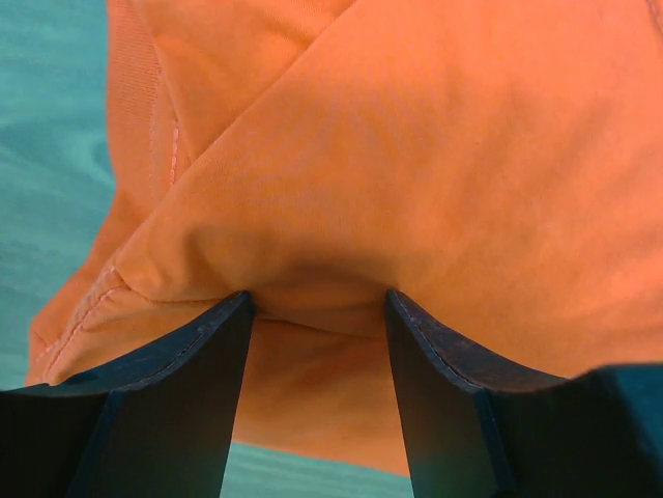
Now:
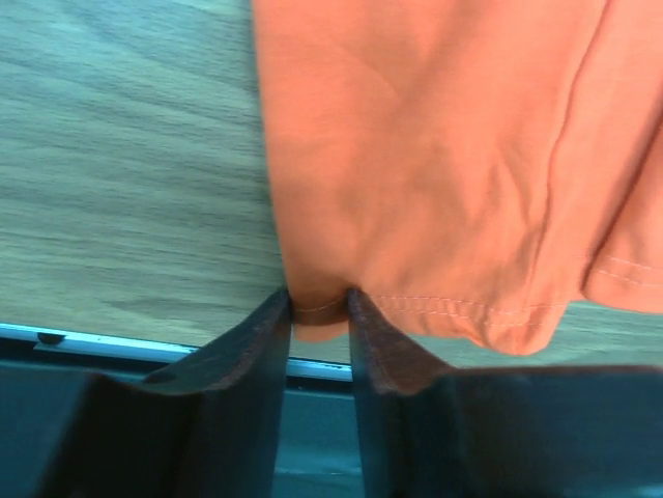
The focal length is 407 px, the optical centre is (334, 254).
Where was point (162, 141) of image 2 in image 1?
out of view
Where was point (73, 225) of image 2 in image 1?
out of view
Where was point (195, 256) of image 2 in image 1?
out of view
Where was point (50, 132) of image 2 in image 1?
out of view
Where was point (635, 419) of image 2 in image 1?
on the gripper
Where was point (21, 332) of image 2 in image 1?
out of view
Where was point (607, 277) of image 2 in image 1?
out of view
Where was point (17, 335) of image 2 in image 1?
out of view
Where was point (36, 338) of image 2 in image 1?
out of view
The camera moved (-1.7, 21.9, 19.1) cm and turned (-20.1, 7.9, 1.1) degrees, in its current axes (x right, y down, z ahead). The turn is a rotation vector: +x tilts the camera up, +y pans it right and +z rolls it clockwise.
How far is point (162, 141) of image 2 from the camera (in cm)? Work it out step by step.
Same point in image 1: out of view, so can't triangulate
Depth ≈ 11.3 cm
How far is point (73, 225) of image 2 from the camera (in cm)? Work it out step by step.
Same point in image 1: out of view, so can't triangulate
Depth ≈ 12.5 cm
